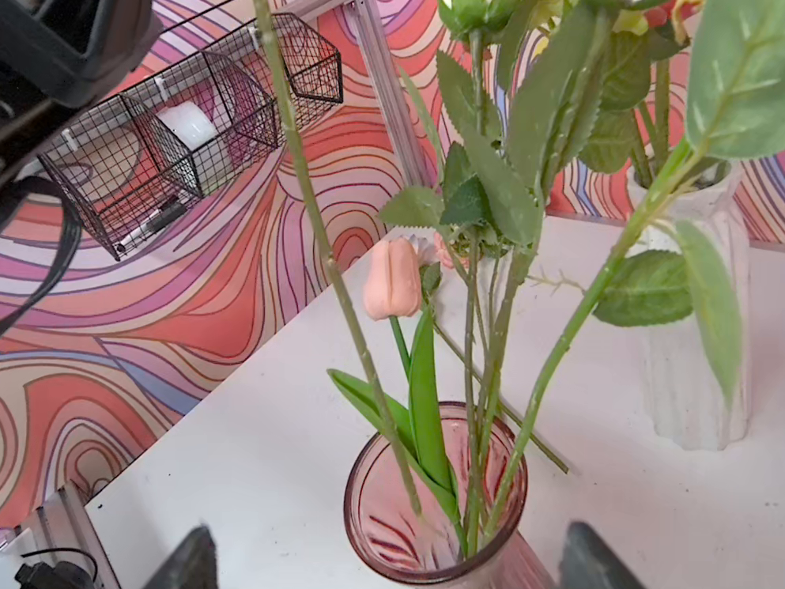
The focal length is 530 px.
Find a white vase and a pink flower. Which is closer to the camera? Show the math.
White vase: at (692, 411), depth ~ 43.6 cm
Pink flower: at (391, 292), depth ~ 29.2 cm
Compare the depths: 29.2 < 43.6
Closer to the camera: pink flower
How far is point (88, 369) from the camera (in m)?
0.722
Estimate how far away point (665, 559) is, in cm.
40.3
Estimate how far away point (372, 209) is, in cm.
100.6
